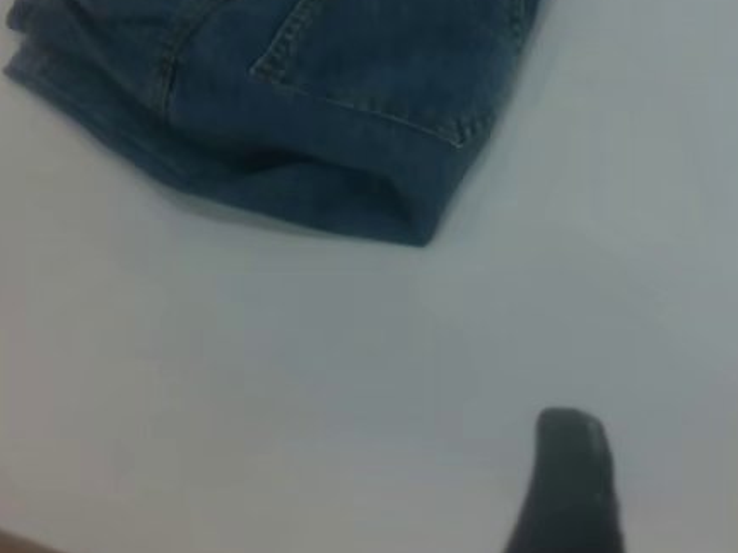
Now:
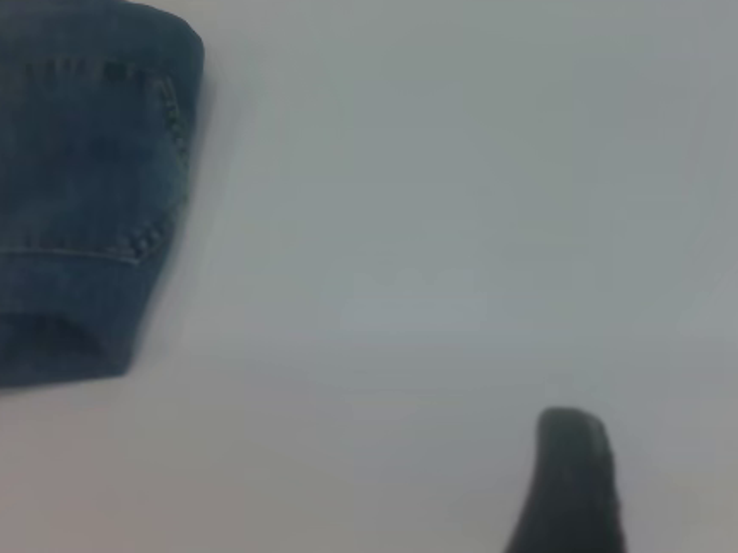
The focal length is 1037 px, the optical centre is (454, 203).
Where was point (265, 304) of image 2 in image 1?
[564, 216]
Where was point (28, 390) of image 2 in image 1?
[340, 237]
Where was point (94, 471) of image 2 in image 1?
[384, 327]
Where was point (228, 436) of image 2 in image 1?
[508, 330]
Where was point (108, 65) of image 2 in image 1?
out of view
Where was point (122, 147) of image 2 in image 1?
[468, 34]
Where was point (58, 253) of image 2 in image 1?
[396, 120]
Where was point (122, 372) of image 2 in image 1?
[424, 244]
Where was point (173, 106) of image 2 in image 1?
[519, 5]
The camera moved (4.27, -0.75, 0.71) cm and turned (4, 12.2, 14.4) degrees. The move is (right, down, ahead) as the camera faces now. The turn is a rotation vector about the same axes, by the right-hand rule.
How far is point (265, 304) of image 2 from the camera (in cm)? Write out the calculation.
Same point in image 1: (564, 216)
Lens distortion: small
Corrected for the turn = (564, 216) rotated by (-4, -12.2, -14.4) degrees = (354, 288)
Parallax in x = 354 - 265 = 89 px
Pixels from centre = 354 - 454 = -100 px
Depth = (focal length × move right - pixels from centre × move ahead) / parallax = (1037 × 4.27 - (-100) × 0.71) / 89 = (4427.99 - (-71)) / 89 = 4498.99 / 89 = 50.6 cm
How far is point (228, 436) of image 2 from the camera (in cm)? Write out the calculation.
Same point in image 1: (508, 330)
Lens distortion: small
Corrected for the turn = (508, 330) rotated by (-4, -12.2, -14.4) degrees = (327, 415)
Parallax in x = 327 - 228 = 99 px
Pixels from centre = 327 - 454 = -127 px
Depth = (focal length × move right - pixels from centre × move ahead) / parallax = (1037 × 4.27 - (-127) × 0.71) / 99 = (4427.99 - (-90.17)) / 99 = 4518.16 / 99 = 45.6 cm
